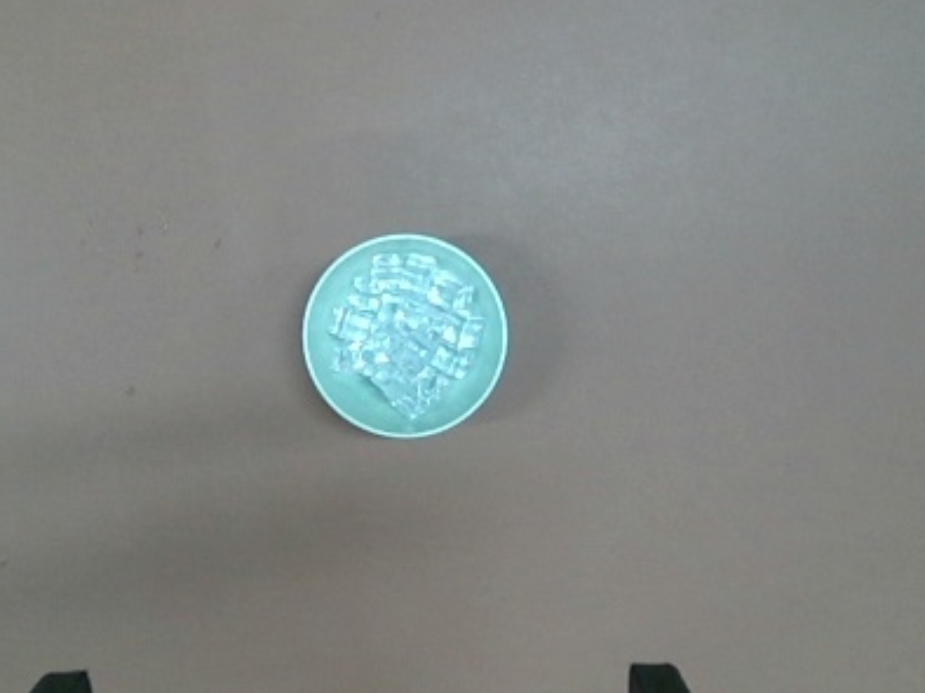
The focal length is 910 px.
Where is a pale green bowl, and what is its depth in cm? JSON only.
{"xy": [353, 395], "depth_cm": 62.3}
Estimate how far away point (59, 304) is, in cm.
64.9
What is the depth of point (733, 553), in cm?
66.0
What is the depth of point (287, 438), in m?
0.657
